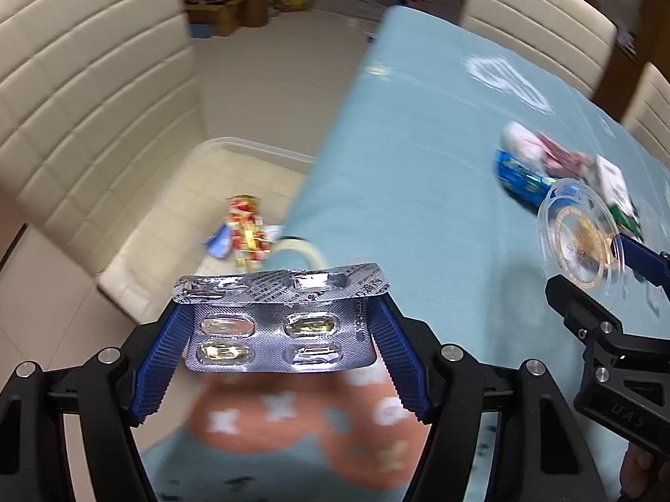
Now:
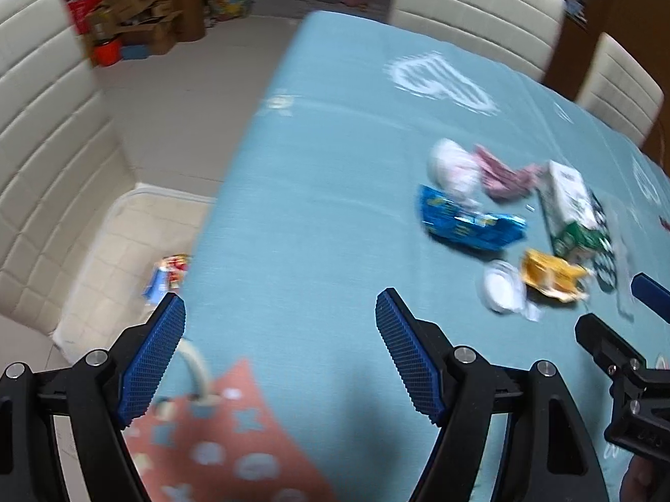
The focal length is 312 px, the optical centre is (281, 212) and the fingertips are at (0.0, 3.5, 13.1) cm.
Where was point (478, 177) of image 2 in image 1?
[541, 153]
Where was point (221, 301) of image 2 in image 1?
[337, 210]
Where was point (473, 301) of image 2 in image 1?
[540, 251]
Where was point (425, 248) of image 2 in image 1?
[501, 199]
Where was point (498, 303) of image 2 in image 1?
[558, 254]
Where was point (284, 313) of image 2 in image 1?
[392, 227]
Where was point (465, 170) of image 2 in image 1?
[532, 144]
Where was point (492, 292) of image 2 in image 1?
[553, 247]
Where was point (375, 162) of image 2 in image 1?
[460, 128]
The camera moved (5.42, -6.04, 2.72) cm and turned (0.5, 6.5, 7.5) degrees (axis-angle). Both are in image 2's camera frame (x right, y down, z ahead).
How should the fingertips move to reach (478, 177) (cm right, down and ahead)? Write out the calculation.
Same point in image 1: (541, 153)
Lens distortion: too large to triangulate
Depth ≈ 22.6 cm
Right of the camera ≈ 16.8 cm
Down from the camera ≈ -3.0 cm
From the fingertips = (right, down, depth) − fingertips = (16.8, -3.0, 22.6) − (0.0, 3.5, 13.1) = (16.8, -6.5, 9.5) cm
Would closing now pinch that exact spot? no
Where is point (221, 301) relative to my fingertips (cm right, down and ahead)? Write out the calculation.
Same point in image 1: (337, 210)
Lens distortion: small
Corrected for the turn = (337, 210) rotated by (-0.5, -6.5, -7.5) degrees = (301, 208)
Parallax in y = 208 − 301 = -93 px
Pixels from centre = 208 − 212 = -4 px
Depth = (focal length × move down − pixels from centre × move ahead) / parallax = (312 × (-6.04) − (-4) × 2.72) / (-93) = (-1884.48 − (-10.88)) / (-93) = -1873.6 / (-93) = 20.1 cm
Right of the camera ≈ -4.0 cm
Down from the camera ≈ 6.0 cm
From the fingertips = (right, down, depth) − fingertips = (-4.0, 6.0, 20.1) − (0.0, 3.5, 13.1) = (-4.0, 2.5, 7.0) cm
Would closing now pinch that exact spot? no
